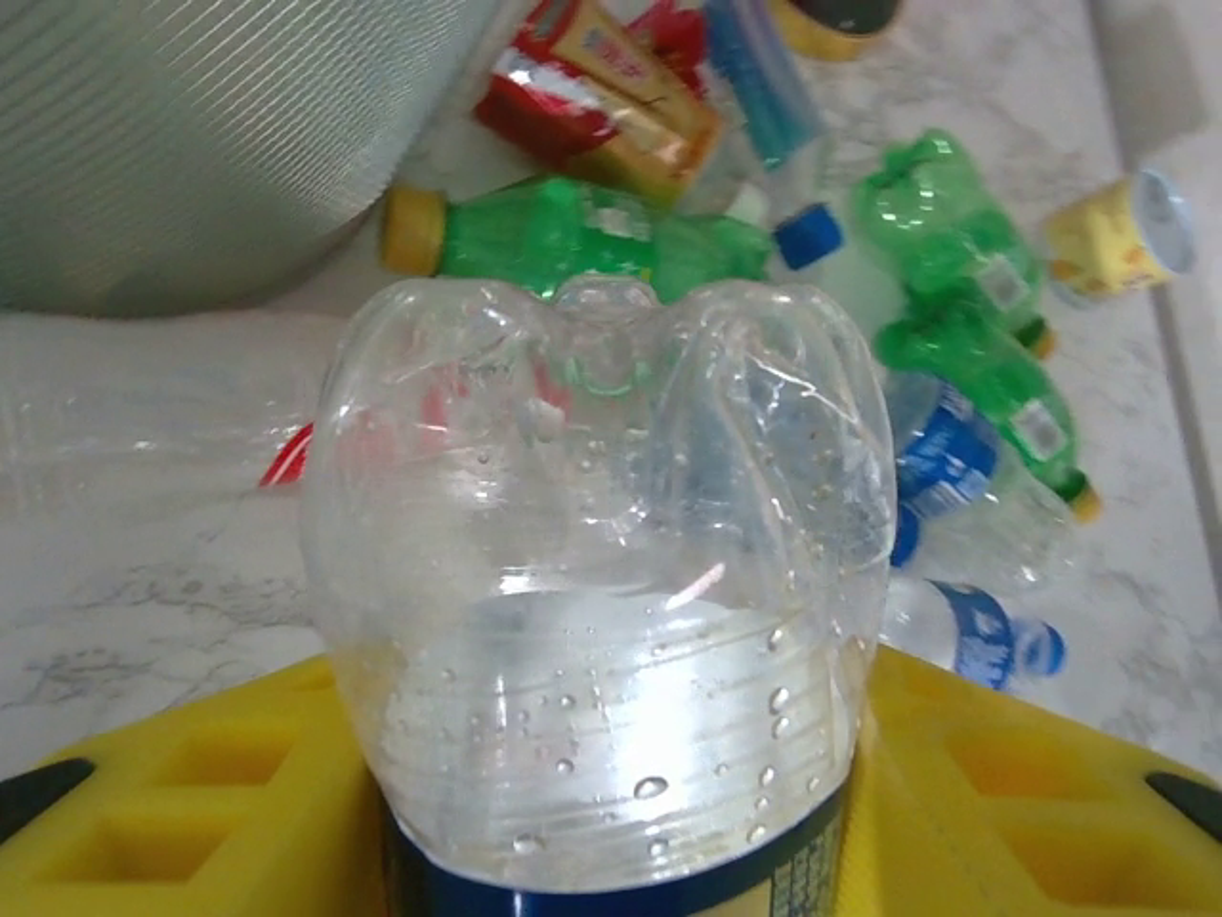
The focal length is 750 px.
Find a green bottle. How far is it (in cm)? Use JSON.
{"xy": [537, 234], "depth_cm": 26.5}
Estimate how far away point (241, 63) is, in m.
0.13
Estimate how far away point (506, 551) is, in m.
0.07
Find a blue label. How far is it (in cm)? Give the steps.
Location: (948, 463)
Edge pixels: (919, 514), (977, 413)
Size in pixels = √((977 − 919)² + (514 − 413)²) = 116 px
Physical size ≈ 5.4 cm
Distance from the camera = focal length × physical size / size in pixels = 750 × 5.4 / 116 = 34.9 cm
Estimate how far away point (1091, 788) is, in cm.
6.1
